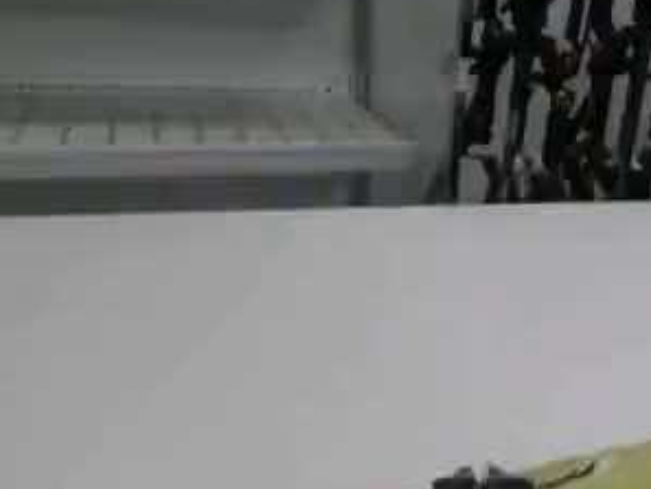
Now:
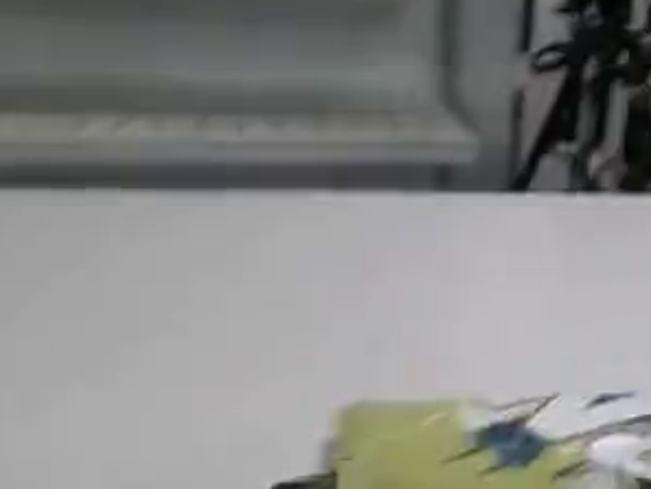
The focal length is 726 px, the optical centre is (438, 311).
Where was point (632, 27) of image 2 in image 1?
[548, 34]
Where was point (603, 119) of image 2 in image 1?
[524, 124]
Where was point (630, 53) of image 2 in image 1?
[541, 59]
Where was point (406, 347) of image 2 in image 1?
[468, 375]
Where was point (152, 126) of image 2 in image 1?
[57, 135]
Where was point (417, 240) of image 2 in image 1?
[424, 259]
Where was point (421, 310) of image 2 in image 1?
[464, 334]
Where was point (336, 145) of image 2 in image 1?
[265, 154]
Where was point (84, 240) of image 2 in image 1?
[71, 274]
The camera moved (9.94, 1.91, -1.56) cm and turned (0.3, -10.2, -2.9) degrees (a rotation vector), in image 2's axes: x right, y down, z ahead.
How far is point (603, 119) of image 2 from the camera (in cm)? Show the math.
In image 1: (524, 124)
Lens distortion: small
Without the rotation = (524, 124) rotated by (-0.3, 10.2, 2.9) degrees = (669, 129)
Parallax in x = 669 − 603 = 66 px
Pixels from centre = 669 − 438 = 231 px
Depth = (focal length × move right − pixels from centre × move ahead) / parallax = (726 × 9.94 − 231 × (-1.56)) / 66 = (7216.44 − (-360.36)) / 66 = 7576.8 / 66 = 114.8 cm
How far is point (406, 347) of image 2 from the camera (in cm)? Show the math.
In image 1: (468, 375)
Lens distortion: small
Without the rotation = (468, 375) rotated by (-0.3, 10.2, 2.9) degrees = (596, 385)
Parallax in x = 596 − 406 = 190 px
Pixels from centre = 596 − 438 = 158 px
Depth = (focal length × move right − pixels from centre × move ahead) / parallax = (726 × 9.94 − 158 × (-1.56)) / 190 = (7216.44 − (-246.48)) / 190 = 7462.92 / 190 = 39.3 cm
